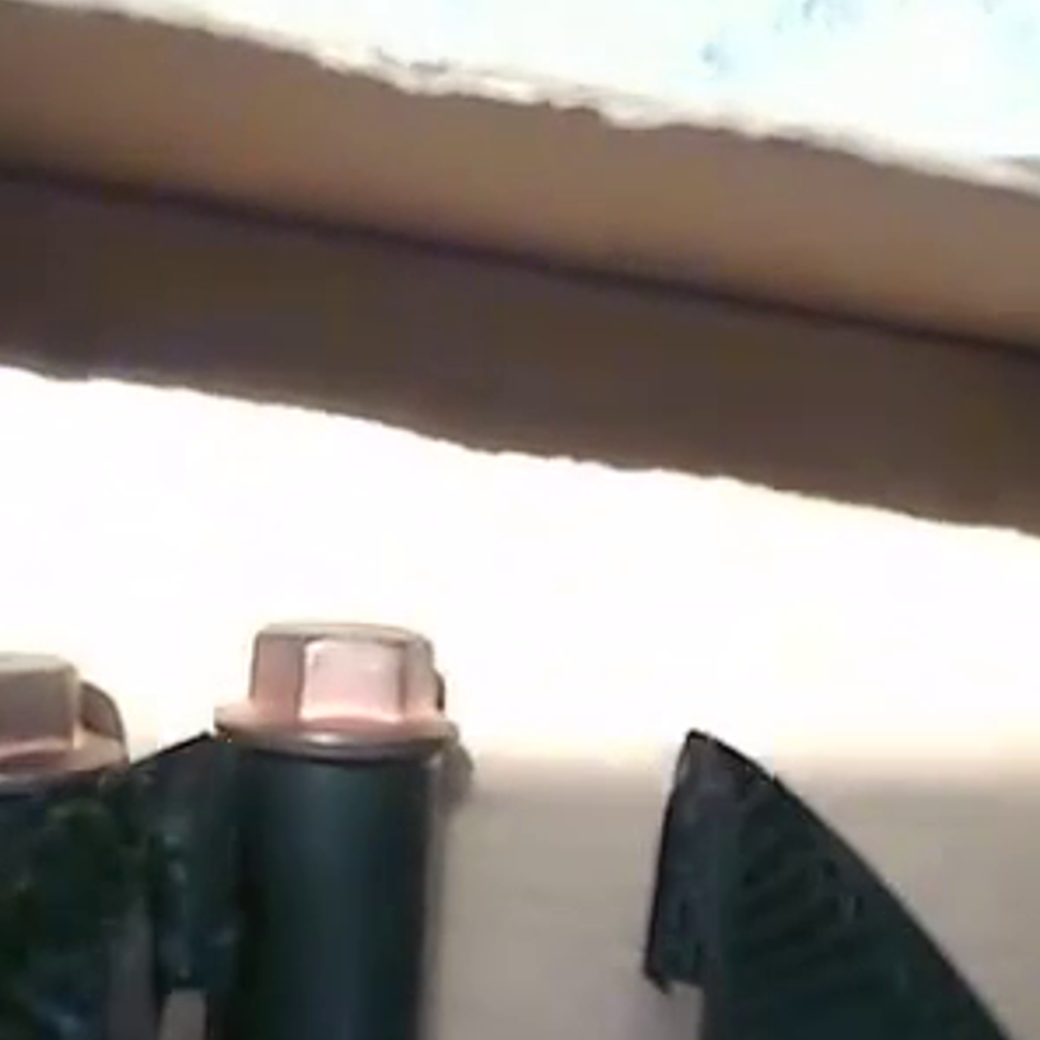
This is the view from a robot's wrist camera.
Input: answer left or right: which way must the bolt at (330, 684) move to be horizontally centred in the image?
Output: right
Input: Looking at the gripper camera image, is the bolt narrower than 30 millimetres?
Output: yes
